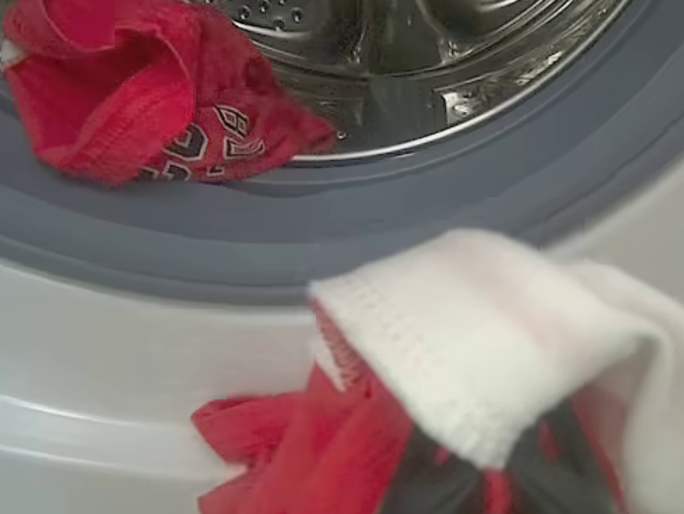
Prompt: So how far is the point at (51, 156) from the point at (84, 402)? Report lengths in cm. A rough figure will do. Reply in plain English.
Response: Roughly 10 cm.

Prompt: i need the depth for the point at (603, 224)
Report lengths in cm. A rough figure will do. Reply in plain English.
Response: It's about 23 cm away.

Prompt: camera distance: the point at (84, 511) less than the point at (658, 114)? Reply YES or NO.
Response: NO

